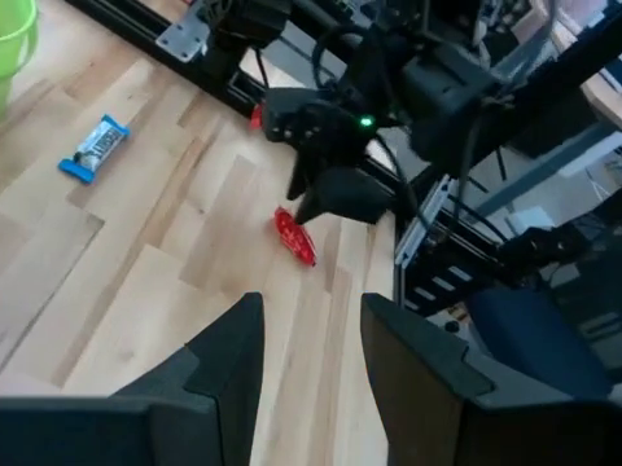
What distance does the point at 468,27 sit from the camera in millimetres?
355

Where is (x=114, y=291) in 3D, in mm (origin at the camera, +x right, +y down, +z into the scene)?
(-178, 53, 365)

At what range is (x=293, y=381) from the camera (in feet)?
1.391

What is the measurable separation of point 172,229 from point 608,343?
1.663 m

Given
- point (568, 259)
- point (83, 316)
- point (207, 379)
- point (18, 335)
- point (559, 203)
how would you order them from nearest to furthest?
1. point (207, 379)
2. point (18, 335)
3. point (83, 316)
4. point (568, 259)
5. point (559, 203)

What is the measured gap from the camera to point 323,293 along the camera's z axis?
1.690 feet

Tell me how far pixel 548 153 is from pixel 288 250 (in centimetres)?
215.2

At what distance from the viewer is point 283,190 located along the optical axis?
0.573 metres

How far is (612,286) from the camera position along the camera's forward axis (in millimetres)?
1548

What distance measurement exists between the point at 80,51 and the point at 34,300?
0.335 m

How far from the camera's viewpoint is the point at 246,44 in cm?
56.4

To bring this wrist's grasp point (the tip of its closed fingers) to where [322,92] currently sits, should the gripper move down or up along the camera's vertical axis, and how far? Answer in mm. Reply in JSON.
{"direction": "up", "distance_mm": 153}

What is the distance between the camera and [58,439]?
1.33 inches

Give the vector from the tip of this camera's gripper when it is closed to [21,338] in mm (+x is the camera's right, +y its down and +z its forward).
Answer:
(-224, 61, 192)

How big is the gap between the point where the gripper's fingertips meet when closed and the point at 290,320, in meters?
0.364

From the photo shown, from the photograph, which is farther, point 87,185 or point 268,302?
point 268,302

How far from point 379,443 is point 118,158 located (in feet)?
1.359

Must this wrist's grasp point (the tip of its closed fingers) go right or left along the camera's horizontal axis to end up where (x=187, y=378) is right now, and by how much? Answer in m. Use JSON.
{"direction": "left", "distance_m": 0.019}

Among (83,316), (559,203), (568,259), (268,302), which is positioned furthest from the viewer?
(559,203)

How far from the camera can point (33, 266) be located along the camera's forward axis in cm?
33.4

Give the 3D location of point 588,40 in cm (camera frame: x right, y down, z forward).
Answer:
(30.4, -21.2, 48.7)

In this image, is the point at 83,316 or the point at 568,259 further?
the point at 568,259

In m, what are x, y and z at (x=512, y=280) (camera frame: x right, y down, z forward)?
(0.360, 0.086, 0.785)

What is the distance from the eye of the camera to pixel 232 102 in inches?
23.71

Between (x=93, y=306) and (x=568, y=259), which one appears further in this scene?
(x=568, y=259)

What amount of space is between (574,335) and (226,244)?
1.529 metres

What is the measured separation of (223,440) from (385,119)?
364 mm
